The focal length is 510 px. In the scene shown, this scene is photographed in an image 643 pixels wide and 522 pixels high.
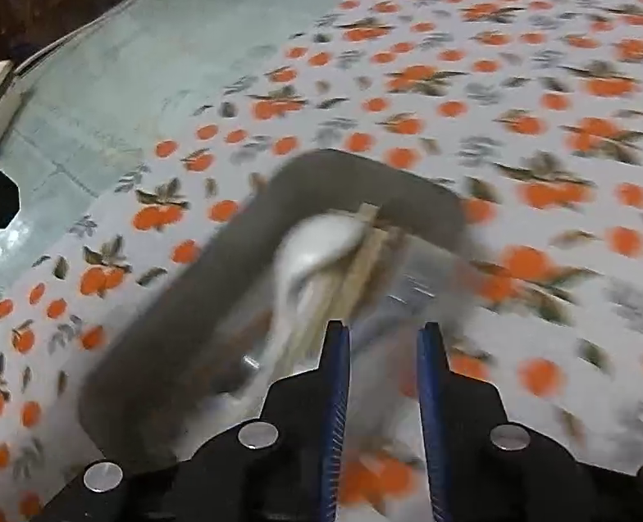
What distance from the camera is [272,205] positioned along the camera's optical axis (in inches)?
11.71

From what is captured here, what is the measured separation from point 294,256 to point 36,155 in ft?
1.395

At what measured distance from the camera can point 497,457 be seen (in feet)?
0.254

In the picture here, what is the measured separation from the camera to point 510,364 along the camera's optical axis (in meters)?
0.240

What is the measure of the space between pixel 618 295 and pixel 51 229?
454mm

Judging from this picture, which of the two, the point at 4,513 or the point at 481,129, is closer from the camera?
the point at 4,513

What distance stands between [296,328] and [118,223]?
207mm

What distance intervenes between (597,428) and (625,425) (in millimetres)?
14

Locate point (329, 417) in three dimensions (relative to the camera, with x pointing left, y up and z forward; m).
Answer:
(-0.001, -0.030, 0.094)

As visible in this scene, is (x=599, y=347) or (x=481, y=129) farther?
(x=481, y=129)

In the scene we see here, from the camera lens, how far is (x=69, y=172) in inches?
18.74

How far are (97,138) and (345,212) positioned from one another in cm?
33.4

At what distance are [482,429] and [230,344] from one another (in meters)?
0.217

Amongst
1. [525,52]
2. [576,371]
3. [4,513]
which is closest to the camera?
[576,371]

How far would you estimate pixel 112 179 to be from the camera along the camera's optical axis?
1.447 ft

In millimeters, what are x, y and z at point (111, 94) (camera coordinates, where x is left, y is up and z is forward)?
(263, 197, 561)

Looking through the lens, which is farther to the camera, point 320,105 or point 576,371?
point 320,105

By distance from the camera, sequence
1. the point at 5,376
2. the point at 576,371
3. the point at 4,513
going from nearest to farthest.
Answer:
the point at 576,371 → the point at 4,513 → the point at 5,376

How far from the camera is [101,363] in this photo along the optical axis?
23.9cm

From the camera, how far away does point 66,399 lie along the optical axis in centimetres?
29.7

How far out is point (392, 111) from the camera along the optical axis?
1.262ft

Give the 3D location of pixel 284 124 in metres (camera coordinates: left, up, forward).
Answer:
(0.032, 0.112, 0.409)

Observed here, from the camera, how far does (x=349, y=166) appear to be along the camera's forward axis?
0.955 ft
